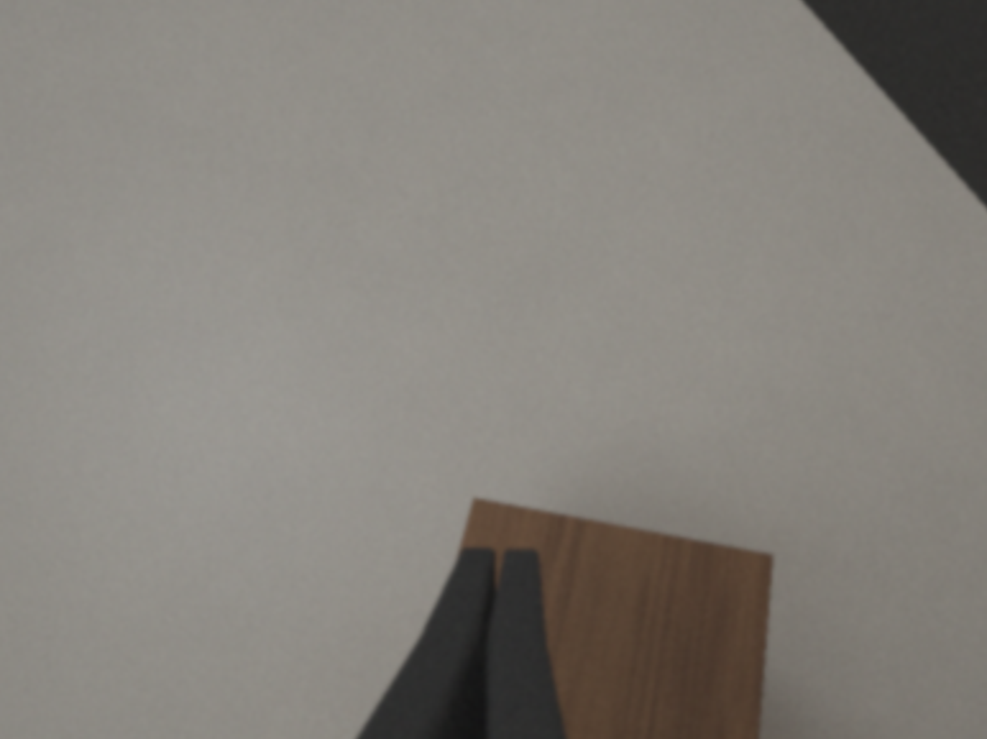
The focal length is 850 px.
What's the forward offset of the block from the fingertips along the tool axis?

The block: 12 millimetres.

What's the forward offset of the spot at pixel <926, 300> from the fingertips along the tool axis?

The spot at pixel <926, 300>: 144 millimetres.

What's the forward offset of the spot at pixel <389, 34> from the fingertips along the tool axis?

The spot at pixel <389, 34>: 226 millimetres.

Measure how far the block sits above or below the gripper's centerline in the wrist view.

Around 24 millimetres down, I think.

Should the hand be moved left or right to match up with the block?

Right, I think.

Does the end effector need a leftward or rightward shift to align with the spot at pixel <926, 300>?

I'd say right.

